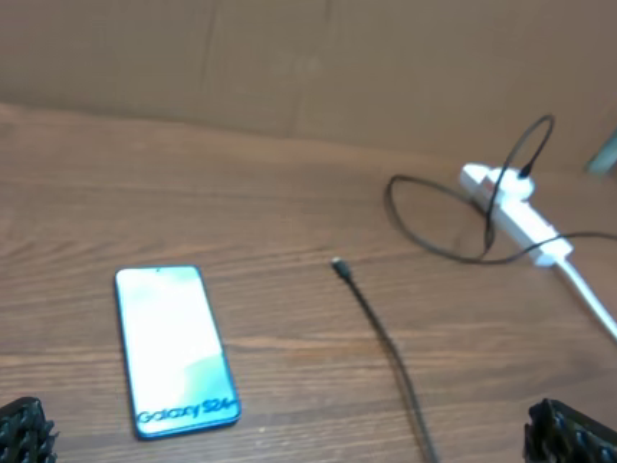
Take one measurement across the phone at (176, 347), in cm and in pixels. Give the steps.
True size ≈ 7.5 cm
Opposite edges: (125, 355), (221, 341)
Size in pixels = √((221 − 125)² + (355 − 341)²) = 97 px
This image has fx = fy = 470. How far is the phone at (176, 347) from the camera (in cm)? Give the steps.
Depth = focal length × true size ÷ size in pixels = 470 × 7.5 ÷ 97 = 36.3 cm
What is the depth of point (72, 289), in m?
0.396
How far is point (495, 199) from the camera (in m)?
0.673
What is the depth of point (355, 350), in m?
0.430
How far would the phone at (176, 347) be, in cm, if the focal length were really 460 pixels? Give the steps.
Depth = focal length × true size ÷ size in pixels = 460 × 7.5 ÷ 97 = 35.6 cm
